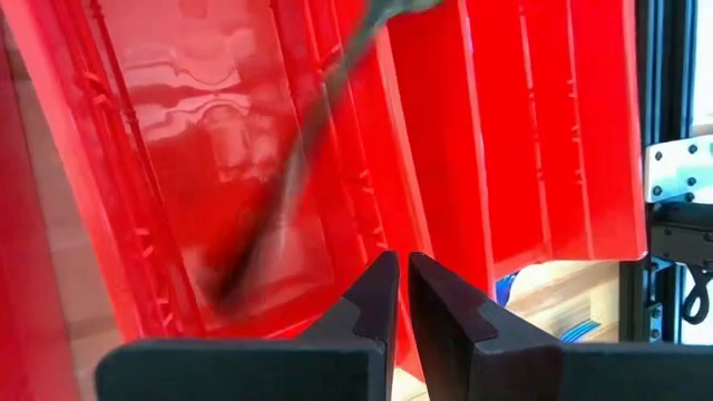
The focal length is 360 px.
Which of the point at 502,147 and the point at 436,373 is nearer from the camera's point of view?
the point at 436,373

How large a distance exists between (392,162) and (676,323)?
1.301 feet

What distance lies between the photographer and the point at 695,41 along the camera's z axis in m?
0.312

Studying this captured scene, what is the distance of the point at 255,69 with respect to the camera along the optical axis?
19.5 cm

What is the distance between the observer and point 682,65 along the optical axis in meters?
0.310

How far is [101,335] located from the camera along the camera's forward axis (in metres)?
0.182

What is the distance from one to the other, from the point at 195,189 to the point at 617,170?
0.216m

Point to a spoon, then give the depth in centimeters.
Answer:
(293, 167), 20.9 centimeters

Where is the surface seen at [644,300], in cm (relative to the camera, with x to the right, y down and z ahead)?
(27.3, 9.2, 34.2)

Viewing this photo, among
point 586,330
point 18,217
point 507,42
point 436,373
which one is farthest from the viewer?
point 586,330

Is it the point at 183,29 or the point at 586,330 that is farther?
the point at 586,330

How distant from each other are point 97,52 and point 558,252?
0.843ft

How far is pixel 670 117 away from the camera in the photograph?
32.3 centimetres

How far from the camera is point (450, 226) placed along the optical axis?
173 millimetres

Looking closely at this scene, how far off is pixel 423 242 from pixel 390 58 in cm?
6.8

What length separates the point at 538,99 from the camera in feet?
0.656

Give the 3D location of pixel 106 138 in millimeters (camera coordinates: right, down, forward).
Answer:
(-83, -22, 118)

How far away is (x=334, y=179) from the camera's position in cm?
18.4
